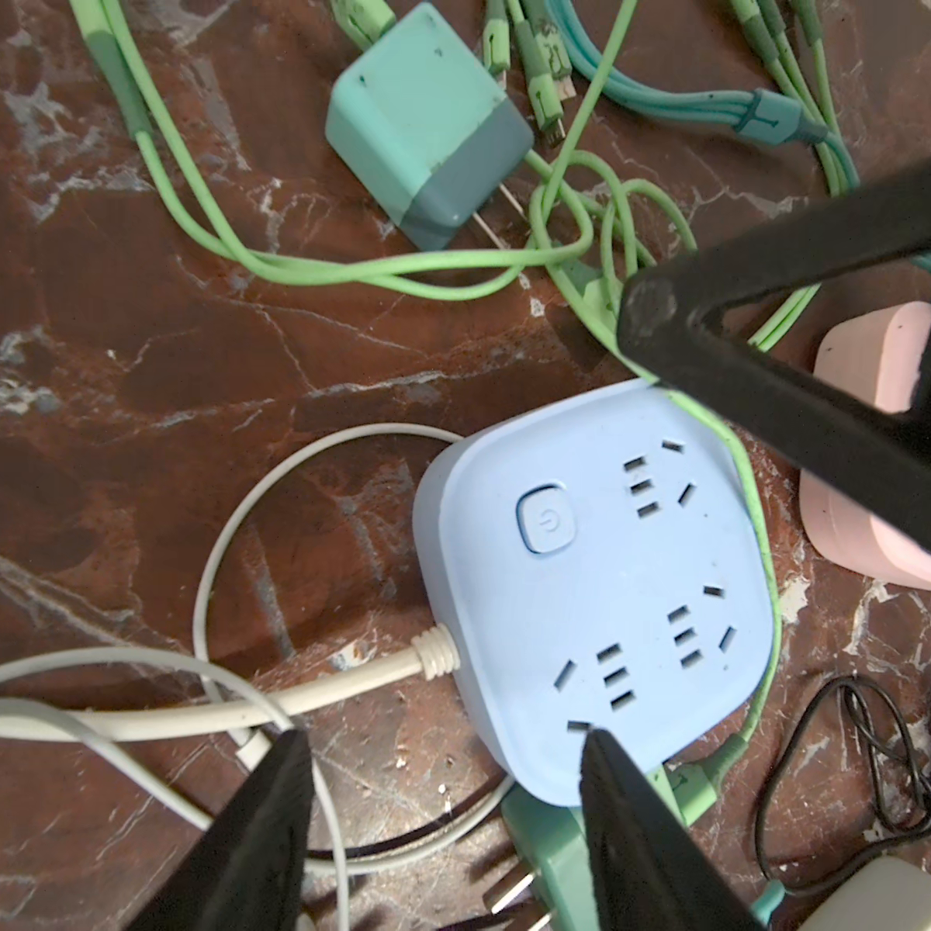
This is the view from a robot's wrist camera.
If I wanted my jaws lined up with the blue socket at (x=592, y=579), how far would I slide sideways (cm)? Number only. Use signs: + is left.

-4.0

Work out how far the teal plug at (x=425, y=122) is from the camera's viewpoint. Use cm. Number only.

14.1

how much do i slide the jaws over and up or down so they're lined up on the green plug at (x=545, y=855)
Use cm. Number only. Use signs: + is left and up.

-2.7, -6.2

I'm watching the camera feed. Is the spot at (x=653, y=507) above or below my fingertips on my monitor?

above

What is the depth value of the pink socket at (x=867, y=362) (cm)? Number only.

19.4

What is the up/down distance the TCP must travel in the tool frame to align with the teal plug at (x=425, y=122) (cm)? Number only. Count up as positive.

10.1

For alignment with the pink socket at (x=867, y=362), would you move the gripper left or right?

right

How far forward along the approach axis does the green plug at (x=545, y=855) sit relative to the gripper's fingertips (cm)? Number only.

1.9

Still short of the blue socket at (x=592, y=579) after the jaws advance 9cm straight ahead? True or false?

false

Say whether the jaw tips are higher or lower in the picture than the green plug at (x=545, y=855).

higher

